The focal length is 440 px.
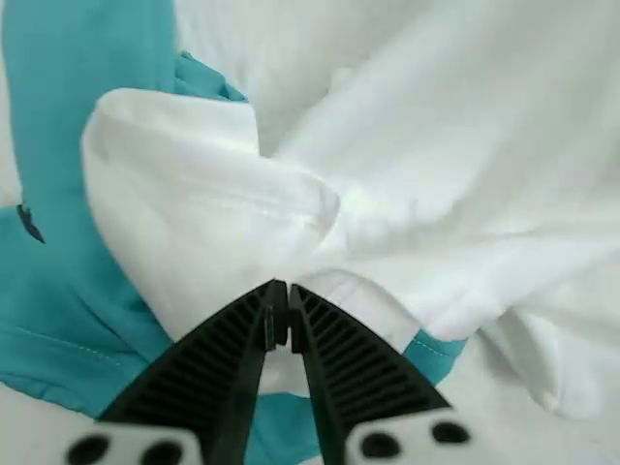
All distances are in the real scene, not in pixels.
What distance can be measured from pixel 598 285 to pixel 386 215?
0.258 ft

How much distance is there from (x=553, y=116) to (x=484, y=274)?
0.064m

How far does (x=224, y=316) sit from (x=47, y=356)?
12.8cm

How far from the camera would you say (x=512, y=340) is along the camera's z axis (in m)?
0.165

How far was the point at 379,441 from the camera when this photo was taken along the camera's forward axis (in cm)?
7.7

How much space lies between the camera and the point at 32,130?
19.4cm

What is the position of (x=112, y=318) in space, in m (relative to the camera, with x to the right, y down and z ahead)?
(-0.077, 0.038, 0.182)

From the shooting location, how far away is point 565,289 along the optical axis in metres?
0.159

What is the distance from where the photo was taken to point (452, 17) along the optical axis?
161mm

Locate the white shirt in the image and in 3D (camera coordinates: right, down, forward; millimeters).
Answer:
[436,174], at (51, -19, 164)

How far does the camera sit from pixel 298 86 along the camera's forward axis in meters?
0.176

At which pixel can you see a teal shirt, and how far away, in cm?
[77, 320], 18.9 cm

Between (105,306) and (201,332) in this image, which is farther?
(105,306)

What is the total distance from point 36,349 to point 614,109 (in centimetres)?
25.1

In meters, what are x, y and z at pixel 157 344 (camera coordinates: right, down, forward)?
(-0.058, 0.048, 0.182)

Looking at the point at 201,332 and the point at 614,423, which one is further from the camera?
the point at 614,423

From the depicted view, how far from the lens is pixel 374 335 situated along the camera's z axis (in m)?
0.108

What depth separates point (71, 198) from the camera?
0.628 ft
